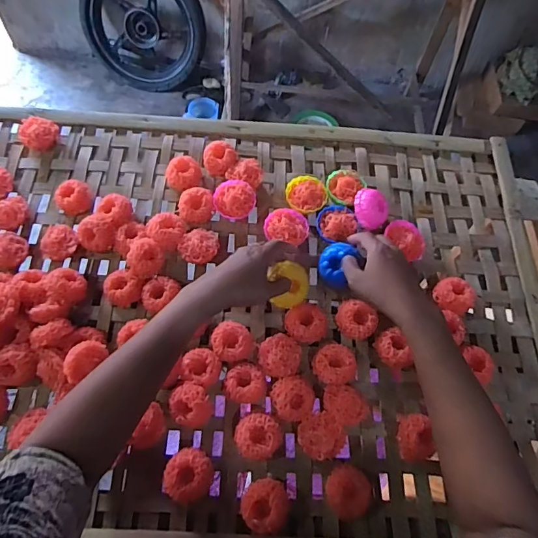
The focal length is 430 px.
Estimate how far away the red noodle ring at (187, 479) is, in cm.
48.7
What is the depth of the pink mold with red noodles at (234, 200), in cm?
63.5
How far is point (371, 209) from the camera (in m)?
0.608
